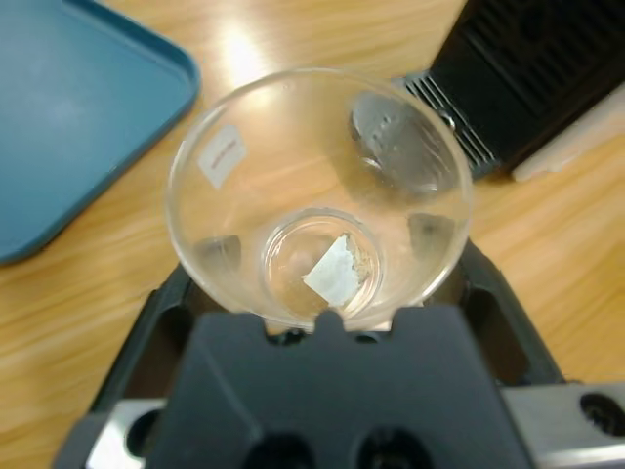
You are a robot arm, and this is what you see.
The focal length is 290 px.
[INFO] viewer distance to the blue tray at (68, 118) (metres): 0.167
[INFO] measured depth of the spot at pixel (94, 369) (metres): 0.130
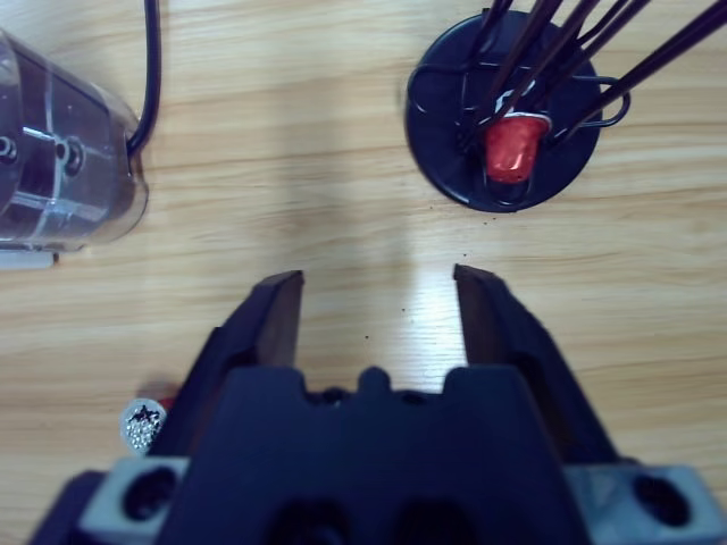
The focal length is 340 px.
[INFO] viewer distance to the red capsule at (512, 150) (metres): 0.160
[INFO] measured depth of the spot at pixel (519, 168) (metres): 0.163
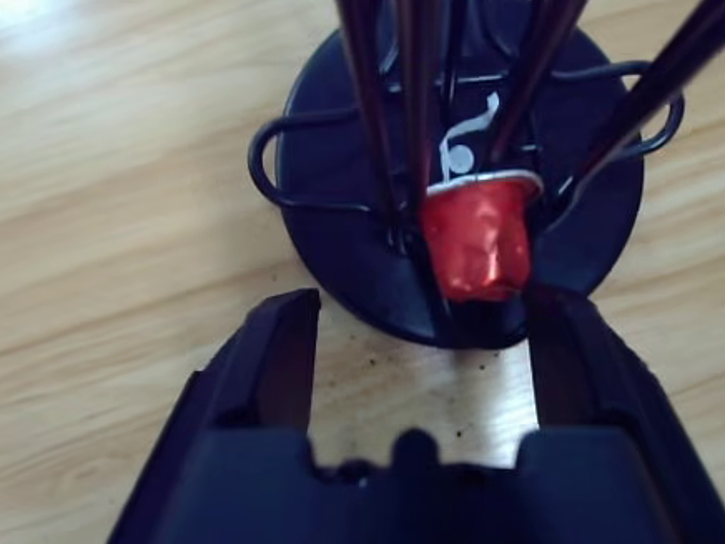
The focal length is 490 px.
[INFO] viewer distance to the red capsule at (478, 240) (metres): 0.111
[INFO] measured depth of the spot at pixel (509, 281) (metres): 0.112
